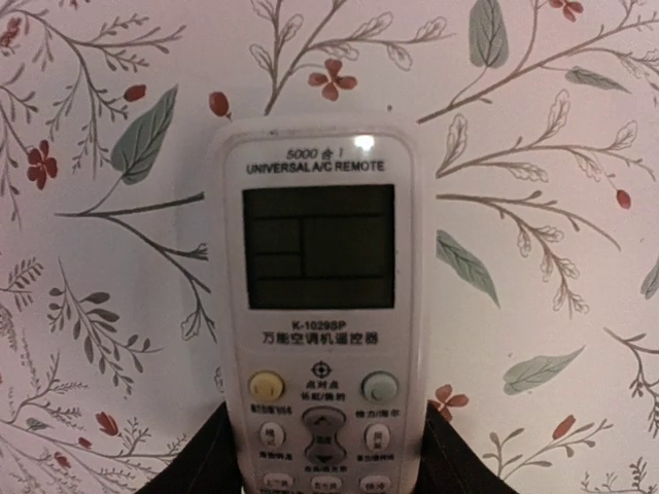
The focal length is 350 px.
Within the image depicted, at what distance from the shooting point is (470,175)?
0.091 metres

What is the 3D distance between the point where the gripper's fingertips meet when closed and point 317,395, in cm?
2.8

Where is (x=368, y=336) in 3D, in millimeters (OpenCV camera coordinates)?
(9, 19, 70)

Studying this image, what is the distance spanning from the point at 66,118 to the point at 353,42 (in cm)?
10.2

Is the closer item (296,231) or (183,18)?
(296,231)

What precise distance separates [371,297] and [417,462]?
3.8 centimetres

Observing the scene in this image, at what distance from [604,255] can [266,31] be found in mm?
127

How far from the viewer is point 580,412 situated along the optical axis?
9.7 cm

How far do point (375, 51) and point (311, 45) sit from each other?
1.8 centimetres

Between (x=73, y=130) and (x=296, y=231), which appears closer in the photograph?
(x=296, y=231)

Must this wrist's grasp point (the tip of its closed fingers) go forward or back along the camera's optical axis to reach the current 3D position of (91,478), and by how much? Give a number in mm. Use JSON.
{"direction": "forward", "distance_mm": 24}

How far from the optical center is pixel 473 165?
9.0 centimetres

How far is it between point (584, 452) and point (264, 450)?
0.421ft

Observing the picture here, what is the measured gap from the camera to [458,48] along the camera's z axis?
86 mm

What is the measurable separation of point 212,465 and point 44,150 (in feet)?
0.395

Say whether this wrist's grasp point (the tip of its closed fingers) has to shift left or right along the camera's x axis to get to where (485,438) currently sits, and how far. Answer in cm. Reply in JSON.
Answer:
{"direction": "right", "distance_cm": 5.5}

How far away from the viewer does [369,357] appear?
0.231 ft

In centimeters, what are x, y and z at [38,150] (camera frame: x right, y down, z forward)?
(-10.9, -3.4, 9.9)

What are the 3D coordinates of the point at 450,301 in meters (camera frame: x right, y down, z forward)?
(0.035, 0.017, 0.095)

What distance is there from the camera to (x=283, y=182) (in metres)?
0.068

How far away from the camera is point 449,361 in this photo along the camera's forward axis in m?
0.097

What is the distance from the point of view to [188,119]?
0.094 metres

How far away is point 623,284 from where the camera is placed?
9.1cm

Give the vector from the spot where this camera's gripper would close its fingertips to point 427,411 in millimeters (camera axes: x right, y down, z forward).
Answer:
(26, -9, -12)

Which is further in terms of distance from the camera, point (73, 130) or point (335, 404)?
point (73, 130)
